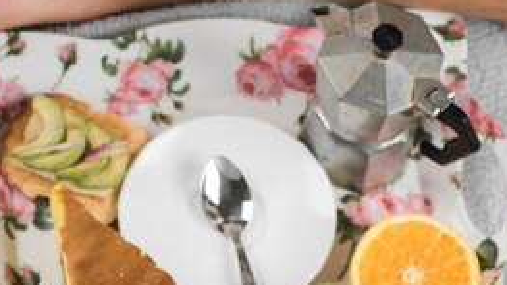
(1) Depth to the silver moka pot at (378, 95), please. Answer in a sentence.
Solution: The distance between the camera and the silver moka pot at (378, 95) comes out to 3.9 feet.
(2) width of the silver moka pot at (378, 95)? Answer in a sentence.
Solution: The silver moka pot at (378, 95) is roughly 0.3 feet across.
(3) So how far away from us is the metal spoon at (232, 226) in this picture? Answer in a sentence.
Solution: The metal spoon at (232, 226) sits 4.0 feet from the camera.
